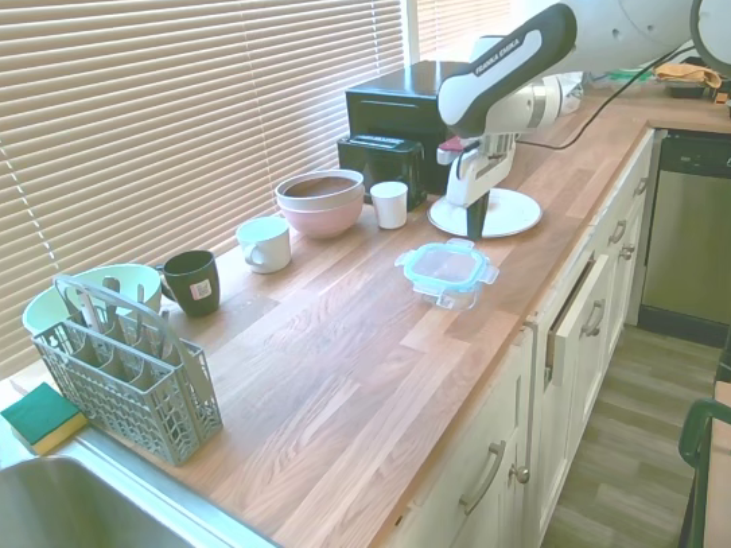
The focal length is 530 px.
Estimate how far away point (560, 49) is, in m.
0.558
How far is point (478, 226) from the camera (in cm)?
93.5
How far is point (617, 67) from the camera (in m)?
0.575
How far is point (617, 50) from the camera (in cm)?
54.2
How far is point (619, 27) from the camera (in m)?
0.524
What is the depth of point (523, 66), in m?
0.598
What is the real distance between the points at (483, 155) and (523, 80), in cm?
24.9
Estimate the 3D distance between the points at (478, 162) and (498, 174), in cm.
10.8
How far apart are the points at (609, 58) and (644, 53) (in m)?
0.034
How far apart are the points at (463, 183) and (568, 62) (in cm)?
28.6
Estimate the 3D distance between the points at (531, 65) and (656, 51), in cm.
12.6
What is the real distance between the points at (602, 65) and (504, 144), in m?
0.287
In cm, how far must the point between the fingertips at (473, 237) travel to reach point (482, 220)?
3.9
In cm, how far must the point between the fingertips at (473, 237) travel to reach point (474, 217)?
5.0
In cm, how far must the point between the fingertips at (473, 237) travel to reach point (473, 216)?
5.2
